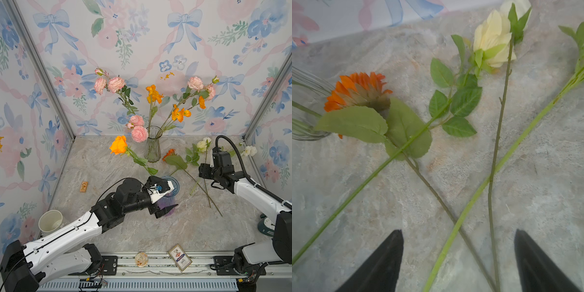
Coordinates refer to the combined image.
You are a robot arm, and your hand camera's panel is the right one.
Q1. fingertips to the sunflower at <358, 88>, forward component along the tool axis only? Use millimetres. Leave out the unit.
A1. 182

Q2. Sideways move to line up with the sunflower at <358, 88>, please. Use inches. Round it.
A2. left by 6

